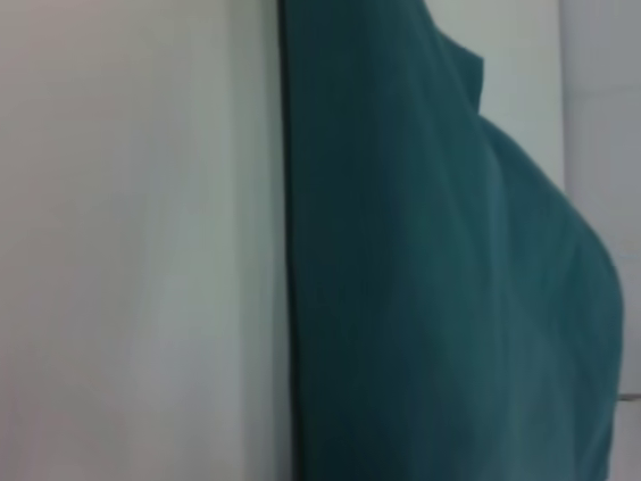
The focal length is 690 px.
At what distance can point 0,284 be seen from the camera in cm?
12.2

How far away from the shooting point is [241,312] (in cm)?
18.7

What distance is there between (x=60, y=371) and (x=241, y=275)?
0.065m

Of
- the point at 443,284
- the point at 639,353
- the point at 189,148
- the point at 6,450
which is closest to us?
the point at 6,450

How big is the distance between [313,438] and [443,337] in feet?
0.159

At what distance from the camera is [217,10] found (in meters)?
0.190

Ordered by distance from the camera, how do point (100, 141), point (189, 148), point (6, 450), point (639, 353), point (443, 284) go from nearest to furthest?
1. point (6, 450)
2. point (100, 141)
3. point (189, 148)
4. point (443, 284)
5. point (639, 353)

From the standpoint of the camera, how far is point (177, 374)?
16.2 cm

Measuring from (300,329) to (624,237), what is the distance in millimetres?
671

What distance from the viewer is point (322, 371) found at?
0.203m

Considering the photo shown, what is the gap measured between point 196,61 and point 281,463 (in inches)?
4.46

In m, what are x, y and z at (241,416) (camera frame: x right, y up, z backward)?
(-0.021, -0.047, -0.183)

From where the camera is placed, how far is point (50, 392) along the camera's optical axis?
12.9 centimetres

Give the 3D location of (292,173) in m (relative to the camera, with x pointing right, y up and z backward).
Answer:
(-0.009, 0.021, -0.212)

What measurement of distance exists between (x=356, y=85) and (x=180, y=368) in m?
0.096

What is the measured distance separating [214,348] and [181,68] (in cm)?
7.1

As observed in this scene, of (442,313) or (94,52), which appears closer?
(94,52)

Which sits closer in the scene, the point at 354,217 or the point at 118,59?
the point at 118,59

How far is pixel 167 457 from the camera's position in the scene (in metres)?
0.156

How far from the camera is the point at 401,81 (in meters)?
0.202

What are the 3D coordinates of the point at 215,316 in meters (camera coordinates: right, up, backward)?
(-0.027, -0.020, -0.176)

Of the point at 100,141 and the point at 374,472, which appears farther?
the point at 374,472

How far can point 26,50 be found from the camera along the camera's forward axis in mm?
132
